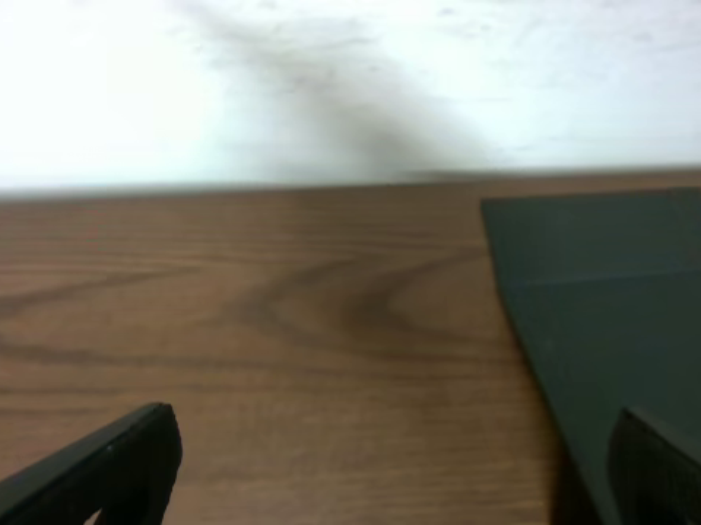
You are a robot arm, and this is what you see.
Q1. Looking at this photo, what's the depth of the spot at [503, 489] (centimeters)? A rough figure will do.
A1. 29 cm

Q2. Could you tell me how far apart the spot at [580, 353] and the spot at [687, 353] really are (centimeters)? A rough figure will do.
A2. 7 cm

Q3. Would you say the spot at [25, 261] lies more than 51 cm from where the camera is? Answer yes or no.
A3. no

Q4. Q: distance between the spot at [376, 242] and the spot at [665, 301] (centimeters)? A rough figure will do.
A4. 22 cm

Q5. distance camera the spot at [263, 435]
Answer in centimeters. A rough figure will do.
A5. 31 cm

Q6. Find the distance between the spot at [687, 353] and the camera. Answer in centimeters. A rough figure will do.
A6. 29 cm

